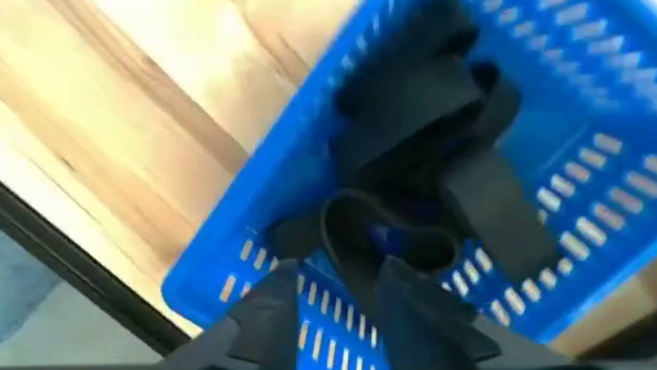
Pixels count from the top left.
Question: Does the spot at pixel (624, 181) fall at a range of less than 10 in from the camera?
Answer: yes

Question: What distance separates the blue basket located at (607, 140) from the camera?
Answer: Roughly 6.3 in from the viewpoint.

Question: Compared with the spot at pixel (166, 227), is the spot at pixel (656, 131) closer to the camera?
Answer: yes

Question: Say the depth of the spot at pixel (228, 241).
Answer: 6.5 in.

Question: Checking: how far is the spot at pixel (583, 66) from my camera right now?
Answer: 5.6 in or so.

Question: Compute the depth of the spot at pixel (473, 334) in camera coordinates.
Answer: Close to 2.6 in.

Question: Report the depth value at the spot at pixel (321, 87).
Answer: The depth is 4.5 in.

